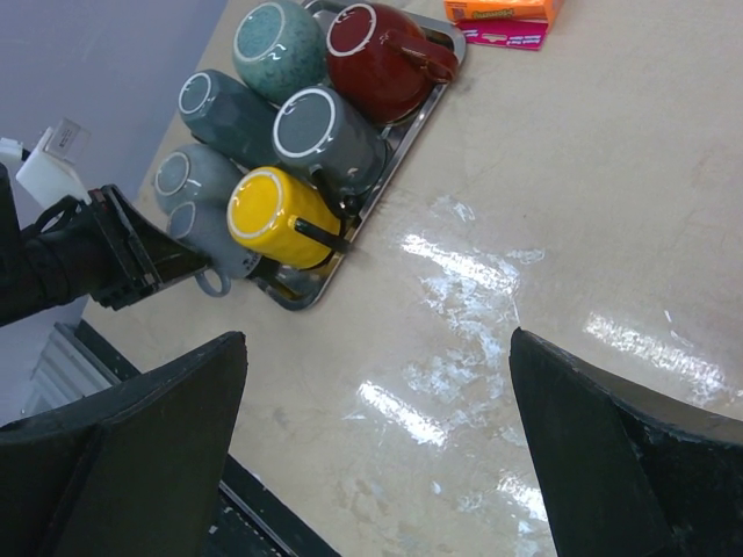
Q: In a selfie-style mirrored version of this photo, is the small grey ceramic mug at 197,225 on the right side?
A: yes
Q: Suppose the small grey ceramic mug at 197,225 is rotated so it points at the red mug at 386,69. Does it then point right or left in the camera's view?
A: right
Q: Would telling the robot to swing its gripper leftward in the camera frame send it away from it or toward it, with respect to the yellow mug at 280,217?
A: toward it
